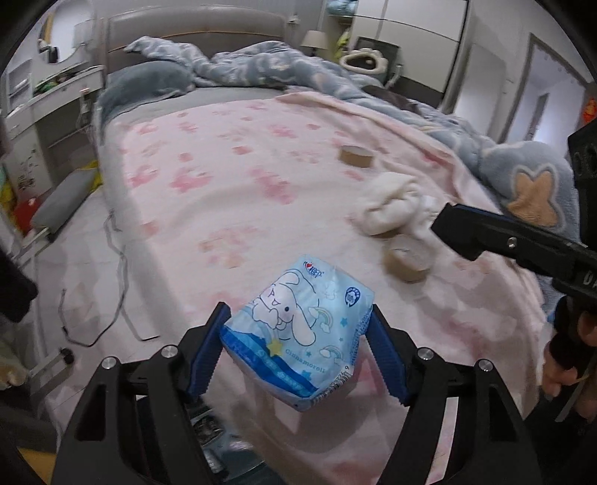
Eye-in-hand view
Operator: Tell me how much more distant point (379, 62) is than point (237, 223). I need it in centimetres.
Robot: 111.3 centimetres.
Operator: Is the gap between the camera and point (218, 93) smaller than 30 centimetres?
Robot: No.
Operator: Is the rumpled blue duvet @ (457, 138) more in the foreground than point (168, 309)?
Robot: No.
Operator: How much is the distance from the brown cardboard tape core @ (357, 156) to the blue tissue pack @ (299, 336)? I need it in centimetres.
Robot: 29.5 centimetres.
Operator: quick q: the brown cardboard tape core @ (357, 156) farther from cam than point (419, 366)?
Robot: Yes.
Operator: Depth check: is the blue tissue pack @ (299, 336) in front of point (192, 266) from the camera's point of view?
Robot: Yes.
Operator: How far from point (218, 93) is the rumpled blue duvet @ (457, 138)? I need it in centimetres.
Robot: 75.4 centimetres.
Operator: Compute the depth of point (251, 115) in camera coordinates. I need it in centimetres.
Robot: 44.2 centimetres.
